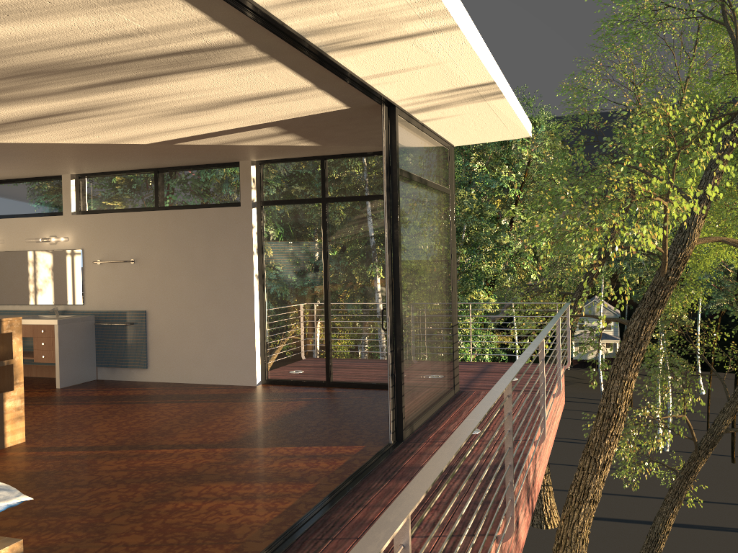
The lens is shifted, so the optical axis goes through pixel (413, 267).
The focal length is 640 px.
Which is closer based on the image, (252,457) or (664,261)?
(252,457)

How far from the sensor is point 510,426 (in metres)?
3.07

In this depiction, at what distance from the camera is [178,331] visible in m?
7.27

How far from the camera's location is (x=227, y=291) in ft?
23.2

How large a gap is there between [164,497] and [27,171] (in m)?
4.68

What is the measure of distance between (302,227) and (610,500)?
92.1 ft

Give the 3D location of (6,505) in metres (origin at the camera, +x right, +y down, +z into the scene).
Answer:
(-1.58, 0.92, 2.47)

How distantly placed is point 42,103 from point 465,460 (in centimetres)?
333

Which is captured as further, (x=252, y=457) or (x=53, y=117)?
(x=252, y=457)

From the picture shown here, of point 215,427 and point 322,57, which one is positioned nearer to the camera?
point 322,57

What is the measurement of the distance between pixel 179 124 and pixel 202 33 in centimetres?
142

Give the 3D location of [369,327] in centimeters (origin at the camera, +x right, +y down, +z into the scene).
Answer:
(-47, 63, 670)

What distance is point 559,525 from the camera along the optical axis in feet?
27.6

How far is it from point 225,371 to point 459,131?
3684 mm

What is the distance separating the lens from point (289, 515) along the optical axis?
3385 millimetres

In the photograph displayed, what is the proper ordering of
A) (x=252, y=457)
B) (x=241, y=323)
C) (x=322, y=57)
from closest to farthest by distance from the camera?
(x=322, y=57) < (x=252, y=457) < (x=241, y=323)

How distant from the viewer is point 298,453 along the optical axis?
14.7 ft

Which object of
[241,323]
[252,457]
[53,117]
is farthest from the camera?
[241,323]

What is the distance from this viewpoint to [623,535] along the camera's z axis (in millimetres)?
25858

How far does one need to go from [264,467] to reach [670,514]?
11.9 metres

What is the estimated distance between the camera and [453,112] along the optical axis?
527 centimetres

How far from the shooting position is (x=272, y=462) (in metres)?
4.30

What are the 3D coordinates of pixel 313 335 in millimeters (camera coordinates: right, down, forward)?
(-1088, 747, 6895)
